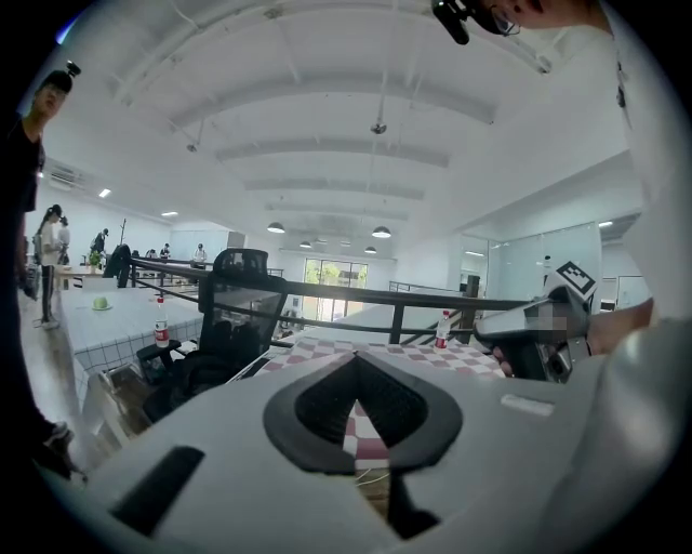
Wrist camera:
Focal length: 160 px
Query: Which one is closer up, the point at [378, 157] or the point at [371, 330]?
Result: The point at [371, 330]
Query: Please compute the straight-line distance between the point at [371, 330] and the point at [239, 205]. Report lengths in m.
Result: Approximately 5.60 meters
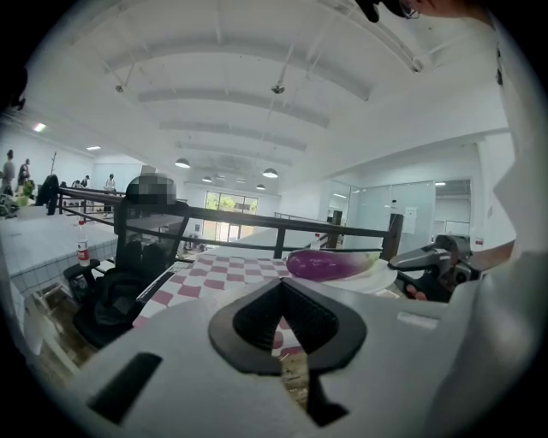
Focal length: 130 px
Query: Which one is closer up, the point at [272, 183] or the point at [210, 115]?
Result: The point at [210, 115]
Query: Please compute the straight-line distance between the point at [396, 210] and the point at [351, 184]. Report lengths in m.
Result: Approximately 1.78 meters
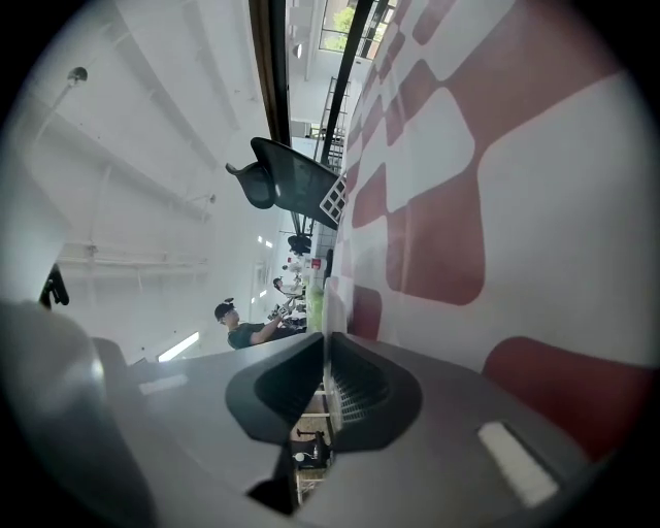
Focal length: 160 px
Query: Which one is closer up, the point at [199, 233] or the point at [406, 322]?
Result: The point at [406, 322]
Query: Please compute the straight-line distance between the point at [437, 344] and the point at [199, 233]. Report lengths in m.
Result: Approximately 4.43 meters
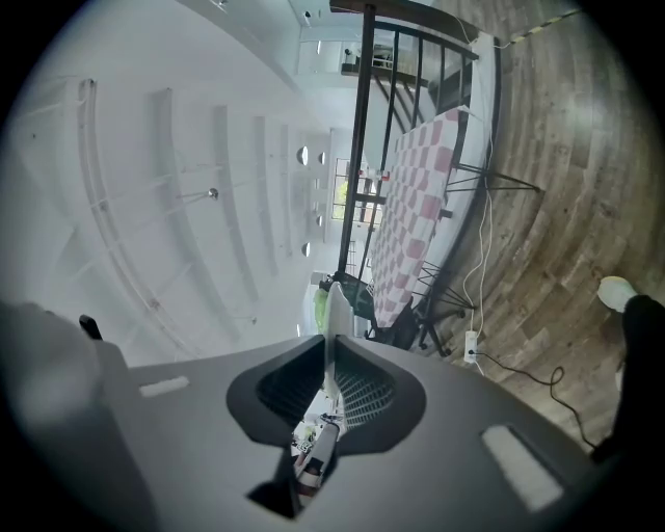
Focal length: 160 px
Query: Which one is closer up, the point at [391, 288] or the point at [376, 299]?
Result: The point at [391, 288]
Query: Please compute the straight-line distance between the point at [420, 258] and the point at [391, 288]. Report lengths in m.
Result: Approximately 0.24 meters
